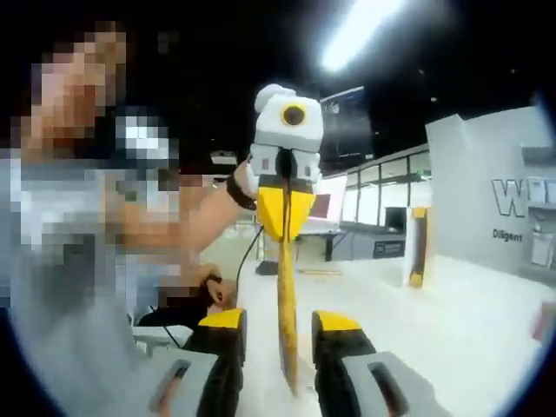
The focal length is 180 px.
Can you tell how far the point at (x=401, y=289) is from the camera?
I'd estimate 41.6 cm.
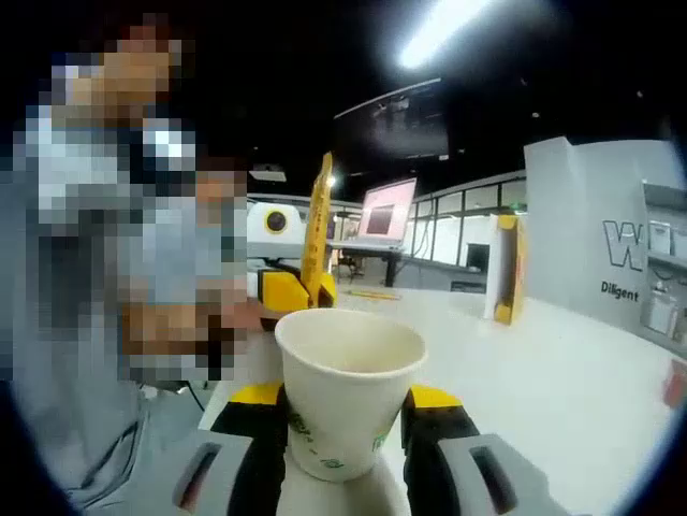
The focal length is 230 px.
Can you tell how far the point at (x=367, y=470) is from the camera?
I'd estimate 8.8 cm.
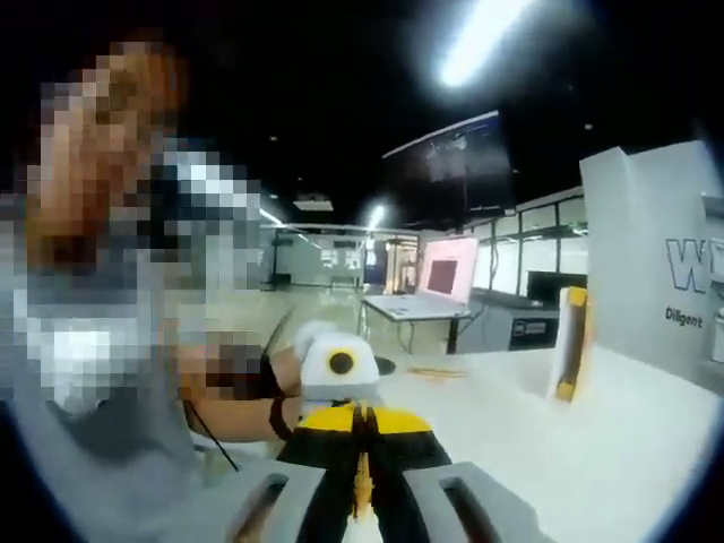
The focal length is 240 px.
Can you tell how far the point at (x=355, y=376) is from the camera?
I'd estimate 22.5 cm.
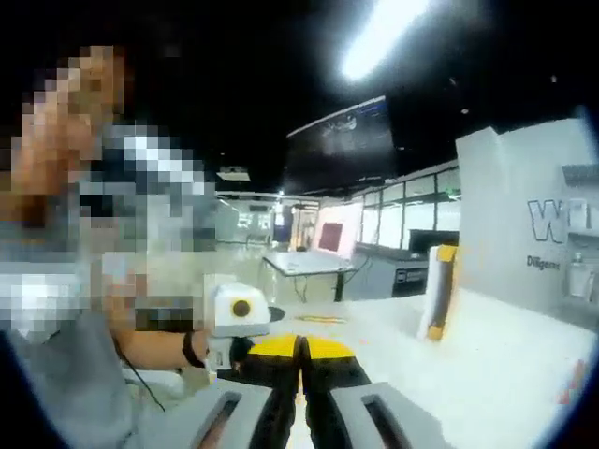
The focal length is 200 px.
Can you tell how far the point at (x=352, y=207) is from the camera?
I'd estimate 75.1 cm.
